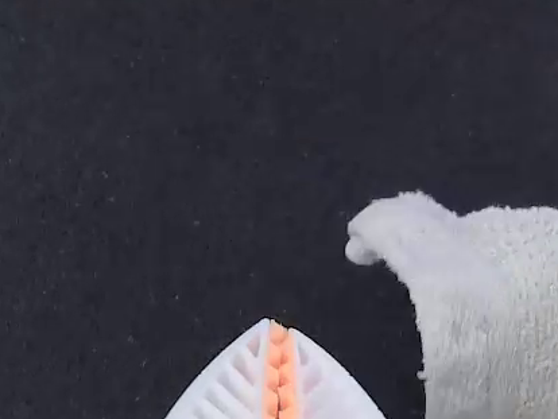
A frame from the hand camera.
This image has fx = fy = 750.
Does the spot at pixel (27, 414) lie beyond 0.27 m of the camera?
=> Nope.
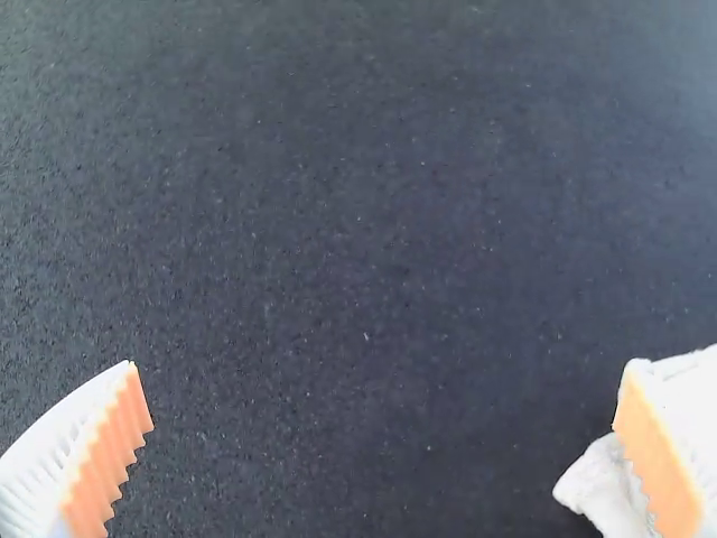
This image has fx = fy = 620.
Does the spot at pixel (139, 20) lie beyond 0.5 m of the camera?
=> Nope.
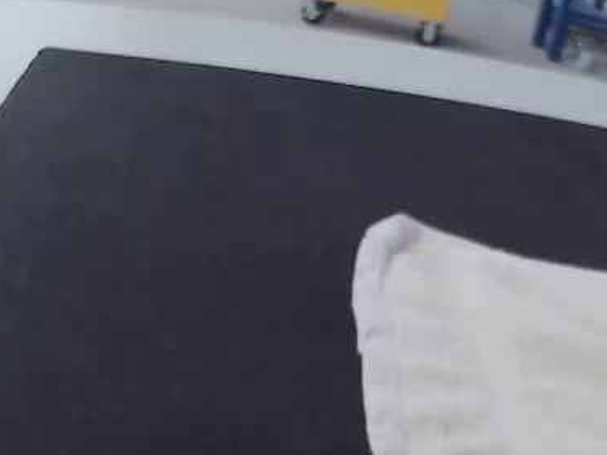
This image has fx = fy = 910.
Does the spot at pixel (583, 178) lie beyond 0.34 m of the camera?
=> Yep.
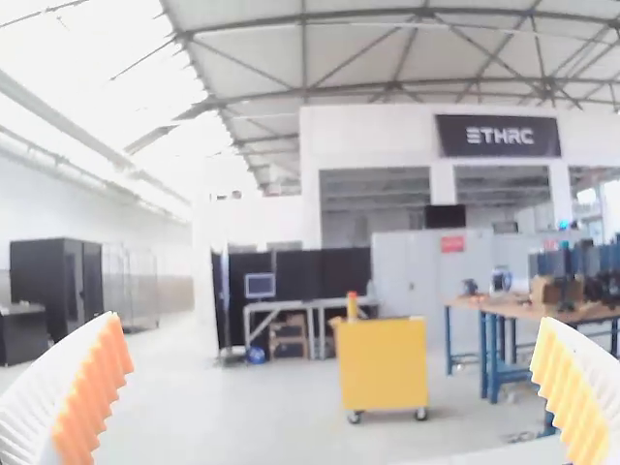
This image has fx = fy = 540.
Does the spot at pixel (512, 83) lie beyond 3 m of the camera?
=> Yep.
